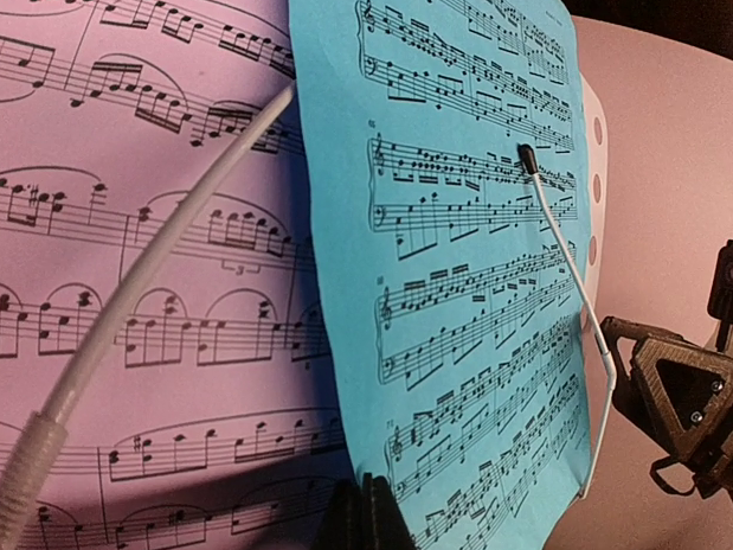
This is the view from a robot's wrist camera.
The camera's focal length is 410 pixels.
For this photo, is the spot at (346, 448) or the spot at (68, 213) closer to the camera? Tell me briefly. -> The nearer one is the spot at (68, 213).
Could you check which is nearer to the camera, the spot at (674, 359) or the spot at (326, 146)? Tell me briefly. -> That's the spot at (326, 146).
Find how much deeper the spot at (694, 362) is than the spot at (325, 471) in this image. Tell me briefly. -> About 2.6 in.
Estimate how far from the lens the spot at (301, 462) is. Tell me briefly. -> Close to 3.9 in.
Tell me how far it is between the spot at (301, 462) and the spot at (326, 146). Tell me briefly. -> Roughly 3.2 in in a straight line.
